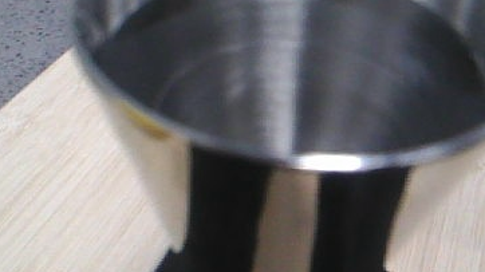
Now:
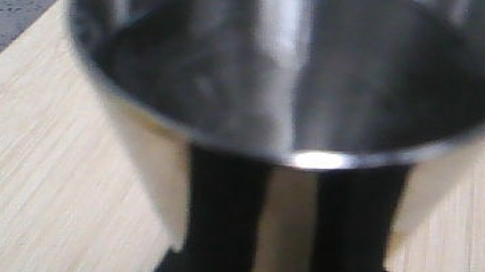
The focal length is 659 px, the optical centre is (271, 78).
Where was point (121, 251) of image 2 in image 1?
out of view
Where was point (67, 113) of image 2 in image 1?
[83, 147]
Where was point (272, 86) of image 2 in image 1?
moved
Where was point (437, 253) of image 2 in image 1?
out of view
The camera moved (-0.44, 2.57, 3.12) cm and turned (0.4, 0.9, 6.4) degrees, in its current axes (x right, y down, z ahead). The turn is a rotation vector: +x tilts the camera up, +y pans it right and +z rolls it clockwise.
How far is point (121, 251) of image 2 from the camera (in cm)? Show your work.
In image 1: out of view, so can't triangulate
Depth: about 18.5 cm
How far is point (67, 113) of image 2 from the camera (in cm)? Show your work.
In image 1: (83, 147)
Lens distortion: small
Corrected for the turn = (83, 147) rotated by (-0.4, -0.9, -6.4) degrees = (81, 173)
Disparity in y = 173 - 113 = 60 px
Pixels from centre = 173 - 78 = 95 px
Depth = (focal length * move down - pixels from centre * move ahead) / disparity = (659 * 2.57 - 95 * 3.12) / 60 = (1693.63 - 296.4) / 60 = 1397.23 / 60 = 23.3 cm
